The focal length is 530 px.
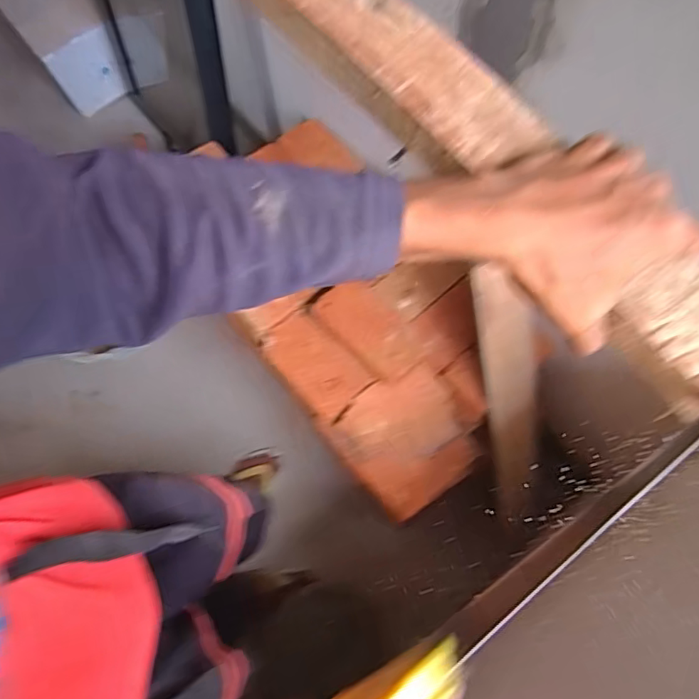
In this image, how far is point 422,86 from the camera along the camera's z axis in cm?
31.0

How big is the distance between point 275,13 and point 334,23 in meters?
0.052

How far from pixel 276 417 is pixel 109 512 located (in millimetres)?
808

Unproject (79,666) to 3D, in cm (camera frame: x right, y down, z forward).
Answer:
(-20.6, 24.2, 40.7)

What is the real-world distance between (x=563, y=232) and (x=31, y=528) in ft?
1.446

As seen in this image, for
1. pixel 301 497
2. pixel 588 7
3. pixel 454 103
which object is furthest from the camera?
pixel 301 497

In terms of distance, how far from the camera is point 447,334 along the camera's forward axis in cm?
95.7

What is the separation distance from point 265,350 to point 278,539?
0.503 metres

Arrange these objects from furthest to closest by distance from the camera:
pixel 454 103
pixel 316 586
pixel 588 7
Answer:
pixel 316 586 > pixel 588 7 > pixel 454 103

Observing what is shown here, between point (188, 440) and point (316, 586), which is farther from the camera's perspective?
point (188, 440)

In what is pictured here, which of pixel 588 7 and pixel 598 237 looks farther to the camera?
pixel 588 7

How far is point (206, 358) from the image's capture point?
1364 millimetres

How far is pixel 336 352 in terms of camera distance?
3.087 ft

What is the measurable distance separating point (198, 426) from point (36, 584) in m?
0.977

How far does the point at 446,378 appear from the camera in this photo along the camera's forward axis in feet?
3.052

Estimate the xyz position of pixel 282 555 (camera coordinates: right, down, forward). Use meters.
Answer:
(-0.153, 0.470, 1.218)

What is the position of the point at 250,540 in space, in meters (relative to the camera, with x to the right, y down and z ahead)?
(-0.184, 0.357, 1.000)

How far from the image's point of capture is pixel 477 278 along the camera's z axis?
0.762 meters

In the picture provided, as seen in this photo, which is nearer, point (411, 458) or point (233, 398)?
point (411, 458)

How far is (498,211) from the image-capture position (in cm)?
25.6

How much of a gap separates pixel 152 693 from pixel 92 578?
160mm

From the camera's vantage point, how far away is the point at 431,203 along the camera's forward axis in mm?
255

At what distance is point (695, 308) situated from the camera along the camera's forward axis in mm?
286
